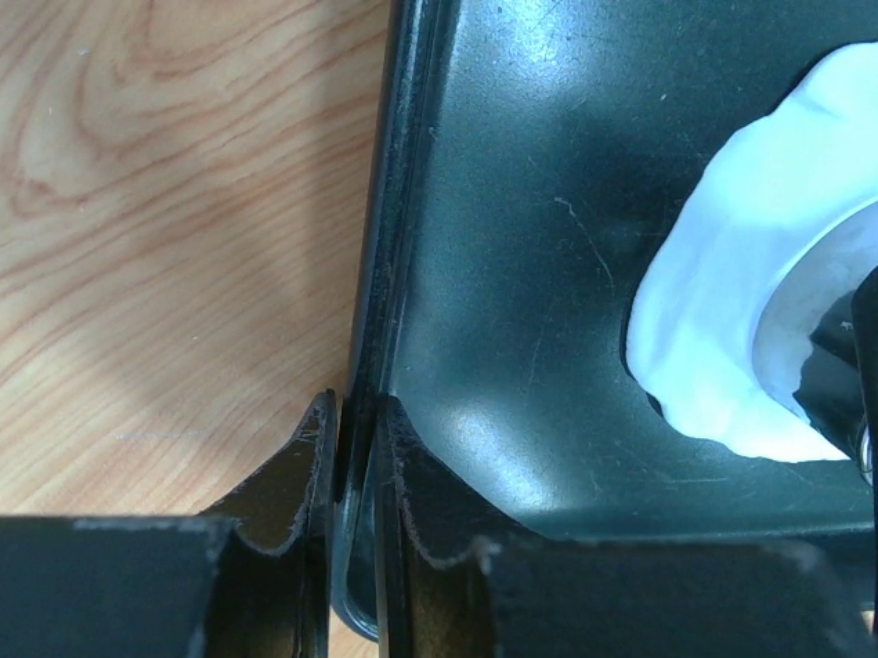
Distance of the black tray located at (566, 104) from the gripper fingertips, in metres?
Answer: 0.083 metres, roughly.
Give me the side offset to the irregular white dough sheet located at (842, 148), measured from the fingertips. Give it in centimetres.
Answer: 11.3 centimetres to the right, approximately.
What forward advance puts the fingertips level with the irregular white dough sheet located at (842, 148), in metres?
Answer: 0.041 metres or so.
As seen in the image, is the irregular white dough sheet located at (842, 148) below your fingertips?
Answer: No.
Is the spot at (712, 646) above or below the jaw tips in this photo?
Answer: In the photo, the spot at (712, 646) is below the jaw tips.
